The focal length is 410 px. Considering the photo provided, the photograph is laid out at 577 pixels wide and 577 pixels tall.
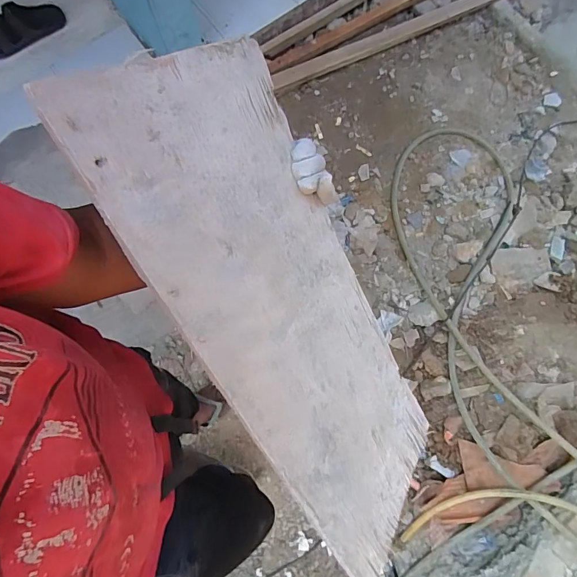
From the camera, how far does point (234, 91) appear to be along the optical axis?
1.575 feet

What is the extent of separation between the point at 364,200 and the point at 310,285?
1.074 metres

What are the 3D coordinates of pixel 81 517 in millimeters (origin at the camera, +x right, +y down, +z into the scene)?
(-158, 174, 320)

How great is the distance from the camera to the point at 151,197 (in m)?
0.378

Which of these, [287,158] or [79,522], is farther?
[287,158]

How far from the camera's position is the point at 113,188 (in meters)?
0.353

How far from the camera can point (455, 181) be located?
1.553m

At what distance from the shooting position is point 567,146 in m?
1.630

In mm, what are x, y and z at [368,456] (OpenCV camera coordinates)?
(118, 247, 604)

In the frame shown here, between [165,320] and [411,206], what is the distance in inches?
39.55

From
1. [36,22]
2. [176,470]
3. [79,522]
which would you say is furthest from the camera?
[36,22]

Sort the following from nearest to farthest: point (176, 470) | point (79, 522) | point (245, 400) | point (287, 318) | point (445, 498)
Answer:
point (79, 522)
point (245, 400)
point (287, 318)
point (176, 470)
point (445, 498)

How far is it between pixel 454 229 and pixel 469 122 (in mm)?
482

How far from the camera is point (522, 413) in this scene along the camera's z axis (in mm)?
1302

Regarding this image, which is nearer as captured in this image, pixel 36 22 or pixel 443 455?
pixel 443 455

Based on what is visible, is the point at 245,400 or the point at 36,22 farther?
the point at 36,22

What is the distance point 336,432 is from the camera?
1.814 ft

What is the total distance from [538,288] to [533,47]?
3.636ft

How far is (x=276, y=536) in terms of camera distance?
1.339 metres

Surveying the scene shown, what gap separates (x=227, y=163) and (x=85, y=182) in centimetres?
16.4

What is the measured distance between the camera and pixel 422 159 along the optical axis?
5.137ft

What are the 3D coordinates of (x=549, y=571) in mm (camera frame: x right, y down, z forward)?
(694, 750, 1078)

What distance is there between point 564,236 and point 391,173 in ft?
2.240
